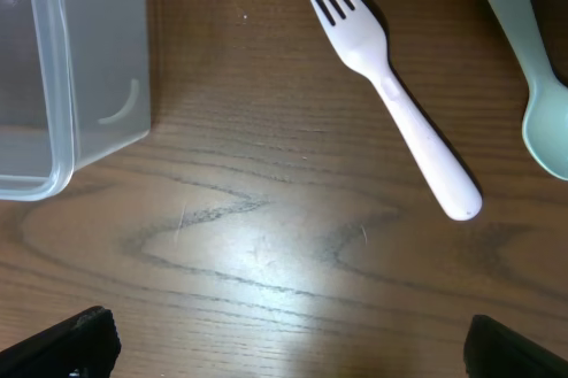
What translation, sideways and vertical only, points the jaws at the spoon?
right 14.6 centimeters / up 2.5 centimeters
What three-part shift, in the hand's frame, reaches the white fork?
right 3.5 centimeters / up 7.4 centimeters / forward 14.4 centimeters
From the tips of the fingers, how far forward along the approach axis is the spoon?
12.6 centimeters
